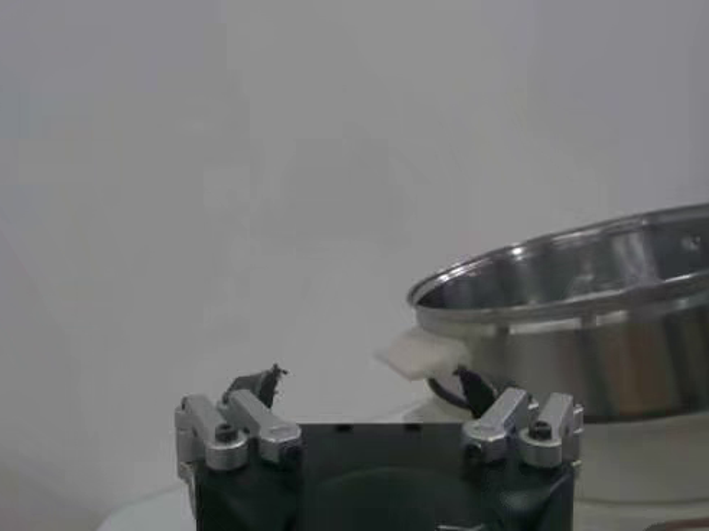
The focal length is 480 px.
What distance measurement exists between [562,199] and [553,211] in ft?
0.073

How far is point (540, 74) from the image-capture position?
2.328 ft

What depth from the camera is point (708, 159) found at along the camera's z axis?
30.30 inches

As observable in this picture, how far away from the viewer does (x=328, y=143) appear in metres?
0.675

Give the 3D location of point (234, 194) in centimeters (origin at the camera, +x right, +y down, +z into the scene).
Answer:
(-16.9, -10.0, 66.4)

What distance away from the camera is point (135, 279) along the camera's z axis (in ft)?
2.153

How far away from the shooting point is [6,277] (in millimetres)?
629

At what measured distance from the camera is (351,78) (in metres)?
0.670

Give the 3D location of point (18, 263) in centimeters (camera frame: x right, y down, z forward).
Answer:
(-45.7, -0.3, 62.9)

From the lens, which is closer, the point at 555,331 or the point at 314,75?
the point at 555,331

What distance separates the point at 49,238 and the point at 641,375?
0.689 metres

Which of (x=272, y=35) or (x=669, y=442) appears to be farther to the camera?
(x=272, y=35)

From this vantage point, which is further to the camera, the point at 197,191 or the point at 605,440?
the point at 197,191

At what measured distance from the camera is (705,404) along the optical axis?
0.248m

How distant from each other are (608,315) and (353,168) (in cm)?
47.9

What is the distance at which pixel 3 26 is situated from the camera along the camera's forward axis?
1.949 ft

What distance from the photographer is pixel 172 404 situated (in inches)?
26.97

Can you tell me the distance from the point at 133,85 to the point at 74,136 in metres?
0.104

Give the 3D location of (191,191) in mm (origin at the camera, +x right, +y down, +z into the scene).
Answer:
(-227, -103, 655)

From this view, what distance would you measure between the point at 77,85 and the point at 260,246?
1.048 feet

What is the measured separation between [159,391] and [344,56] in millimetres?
546
